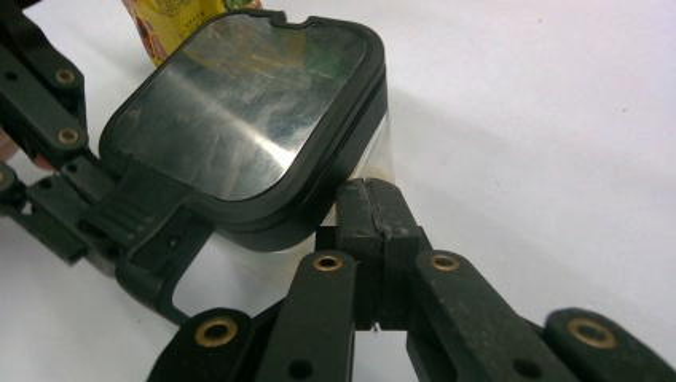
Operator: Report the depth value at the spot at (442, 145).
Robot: 18.4 cm
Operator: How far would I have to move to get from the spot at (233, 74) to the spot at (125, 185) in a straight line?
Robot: 4.8 cm
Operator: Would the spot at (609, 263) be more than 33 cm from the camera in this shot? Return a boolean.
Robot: False
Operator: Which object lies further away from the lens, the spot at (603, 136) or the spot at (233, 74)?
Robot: The spot at (603, 136)
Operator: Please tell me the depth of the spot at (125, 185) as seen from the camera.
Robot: 9.8 cm
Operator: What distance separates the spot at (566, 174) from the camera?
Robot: 16.2 cm
